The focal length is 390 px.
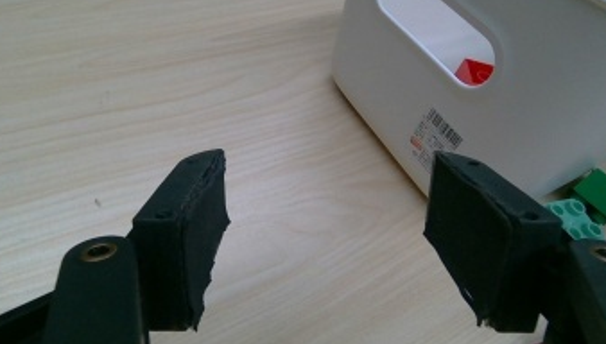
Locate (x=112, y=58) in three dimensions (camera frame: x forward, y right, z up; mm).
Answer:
(280, -140, 84)

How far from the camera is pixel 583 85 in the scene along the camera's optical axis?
148 mm

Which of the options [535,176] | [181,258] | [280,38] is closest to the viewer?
[181,258]

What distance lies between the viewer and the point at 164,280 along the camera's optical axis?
2.85 inches

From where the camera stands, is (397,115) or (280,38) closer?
(397,115)

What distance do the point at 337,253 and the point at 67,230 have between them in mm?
145

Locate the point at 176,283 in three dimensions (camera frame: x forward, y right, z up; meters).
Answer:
(0.073, -0.024, -0.021)

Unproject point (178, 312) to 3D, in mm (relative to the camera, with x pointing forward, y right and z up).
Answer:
(74, -24, -27)

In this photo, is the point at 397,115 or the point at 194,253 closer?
the point at 194,253

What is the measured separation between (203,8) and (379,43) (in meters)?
0.182

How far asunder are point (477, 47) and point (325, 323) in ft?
0.960

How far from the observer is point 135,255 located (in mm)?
68

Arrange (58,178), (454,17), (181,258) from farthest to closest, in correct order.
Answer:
(454,17)
(58,178)
(181,258)

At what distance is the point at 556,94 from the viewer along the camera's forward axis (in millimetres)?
156

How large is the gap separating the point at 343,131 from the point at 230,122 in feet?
0.260

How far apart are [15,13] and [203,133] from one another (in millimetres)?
187

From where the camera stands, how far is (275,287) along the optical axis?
0.203 meters

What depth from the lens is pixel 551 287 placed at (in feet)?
0.234

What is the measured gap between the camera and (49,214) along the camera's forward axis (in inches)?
8.04

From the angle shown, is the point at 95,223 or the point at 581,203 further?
the point at 581,203

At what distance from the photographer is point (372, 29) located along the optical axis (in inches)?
9.13

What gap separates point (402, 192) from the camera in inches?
10.04

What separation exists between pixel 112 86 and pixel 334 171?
163 millimetres
